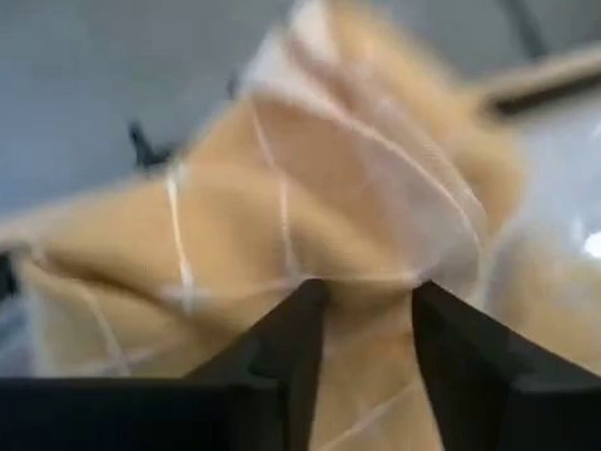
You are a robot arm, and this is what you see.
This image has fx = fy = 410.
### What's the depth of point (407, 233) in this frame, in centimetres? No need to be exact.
That's 12 centimetres.

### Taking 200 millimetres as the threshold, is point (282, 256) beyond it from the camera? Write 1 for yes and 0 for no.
0

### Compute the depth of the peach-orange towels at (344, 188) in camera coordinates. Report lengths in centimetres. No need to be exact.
It's about 12 centimetres away.

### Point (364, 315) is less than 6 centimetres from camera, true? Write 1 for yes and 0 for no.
0

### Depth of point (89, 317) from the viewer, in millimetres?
It's roughly 112 millimetres from the lens.

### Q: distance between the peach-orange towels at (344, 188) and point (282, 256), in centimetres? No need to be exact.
My estimate is 3 centimetres.

